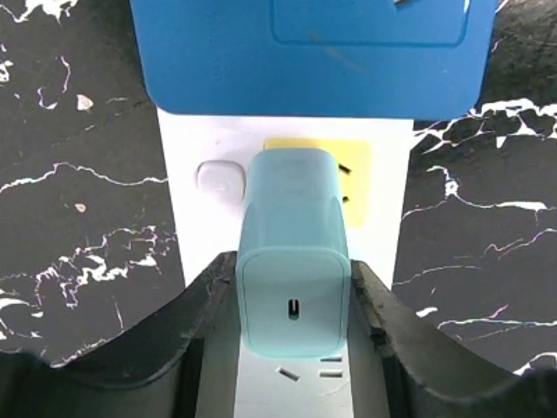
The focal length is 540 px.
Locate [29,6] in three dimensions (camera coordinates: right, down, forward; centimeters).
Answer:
(-8.1, -6.7, 18.0)

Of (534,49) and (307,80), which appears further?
(534,49)

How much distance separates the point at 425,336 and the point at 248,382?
10.1 cm

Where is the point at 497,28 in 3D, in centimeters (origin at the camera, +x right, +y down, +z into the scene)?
(7.1, -5.8, 17.0)

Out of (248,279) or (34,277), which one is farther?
(34,277)

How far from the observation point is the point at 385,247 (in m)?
0.194

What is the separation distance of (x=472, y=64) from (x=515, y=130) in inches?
4.55

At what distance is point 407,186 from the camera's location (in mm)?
208

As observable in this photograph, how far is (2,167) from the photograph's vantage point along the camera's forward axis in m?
0.219

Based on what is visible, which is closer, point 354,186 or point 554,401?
point 554,401

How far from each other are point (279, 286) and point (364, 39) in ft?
0.211

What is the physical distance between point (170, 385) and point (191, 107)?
51 mm

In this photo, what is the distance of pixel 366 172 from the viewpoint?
0.173 m

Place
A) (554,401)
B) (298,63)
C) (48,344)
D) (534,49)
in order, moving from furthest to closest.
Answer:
(48,344)
(534,49)
(298,63)
(554,401)

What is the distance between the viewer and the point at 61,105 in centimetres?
20.0

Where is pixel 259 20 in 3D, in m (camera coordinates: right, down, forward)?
(-0.003, -0.030, 0.087)

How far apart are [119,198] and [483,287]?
6.33 inches

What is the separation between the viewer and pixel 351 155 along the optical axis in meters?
0.170

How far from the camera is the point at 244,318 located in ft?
0.451

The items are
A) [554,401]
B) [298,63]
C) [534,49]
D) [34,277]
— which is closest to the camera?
[554,401]

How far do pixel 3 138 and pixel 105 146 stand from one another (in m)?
0.039

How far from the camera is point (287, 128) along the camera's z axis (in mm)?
167

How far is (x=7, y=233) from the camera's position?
24.0 cm
